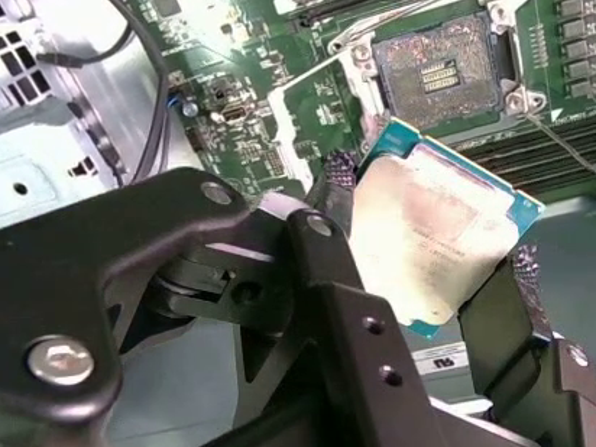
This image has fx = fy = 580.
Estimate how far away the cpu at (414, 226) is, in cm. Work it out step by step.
True size: about 4.2 cm
Opposite edges: (355, 188), (489, 274)
Size in the image = sqrt((489 - 355)^2 + (274 - 188)^2) = 159 px
Distance = focal length * true size / size in the image = 580 * 4.2 / 159 = 15.3 cm
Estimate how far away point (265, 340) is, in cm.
11.0
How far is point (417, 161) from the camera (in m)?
0.133
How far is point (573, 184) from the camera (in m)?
0.331
